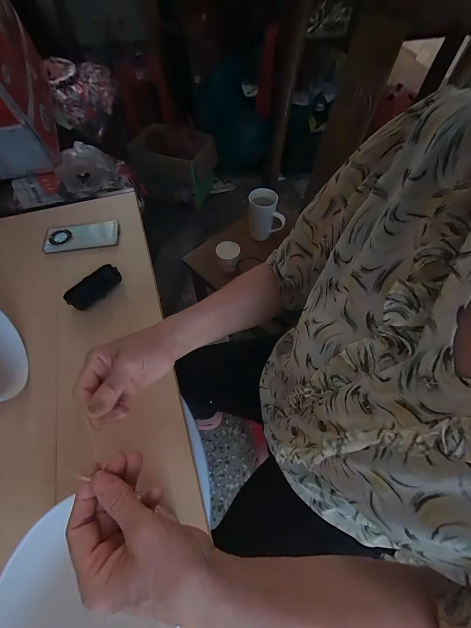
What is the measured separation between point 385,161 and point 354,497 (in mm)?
307

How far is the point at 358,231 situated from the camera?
263mm

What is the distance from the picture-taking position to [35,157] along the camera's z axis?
91.9cm

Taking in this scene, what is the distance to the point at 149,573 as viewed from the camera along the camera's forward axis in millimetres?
194

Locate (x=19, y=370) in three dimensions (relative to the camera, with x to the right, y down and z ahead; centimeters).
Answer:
(-36.2, 9.5, 46.2)

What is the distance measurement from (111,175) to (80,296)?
664 mm

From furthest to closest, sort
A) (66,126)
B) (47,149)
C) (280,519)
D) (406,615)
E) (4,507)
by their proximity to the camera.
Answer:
(66,126), (47,149), (280,519), (4,507), (406,615)

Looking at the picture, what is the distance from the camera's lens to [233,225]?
96.3 cm

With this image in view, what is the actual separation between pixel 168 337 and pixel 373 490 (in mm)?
261

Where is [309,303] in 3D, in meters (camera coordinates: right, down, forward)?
(0.090, -0.013, 0.336)

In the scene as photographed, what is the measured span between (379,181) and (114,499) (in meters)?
0.355

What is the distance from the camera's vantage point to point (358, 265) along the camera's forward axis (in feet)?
0.825

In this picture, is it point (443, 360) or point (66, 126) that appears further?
point (66, 126)

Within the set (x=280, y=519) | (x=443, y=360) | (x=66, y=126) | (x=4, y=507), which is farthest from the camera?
(x=66, y=126)

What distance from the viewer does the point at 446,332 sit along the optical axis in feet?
0.598

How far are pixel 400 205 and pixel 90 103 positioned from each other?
4.360 ft

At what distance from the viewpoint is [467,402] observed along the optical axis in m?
0.178

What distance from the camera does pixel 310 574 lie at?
0.246 meters

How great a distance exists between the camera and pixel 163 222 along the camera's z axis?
5.048 feet

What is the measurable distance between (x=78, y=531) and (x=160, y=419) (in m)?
0.293

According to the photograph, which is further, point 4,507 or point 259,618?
point 4,507

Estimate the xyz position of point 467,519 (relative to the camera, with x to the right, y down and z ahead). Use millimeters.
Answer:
(149, 132, 177)
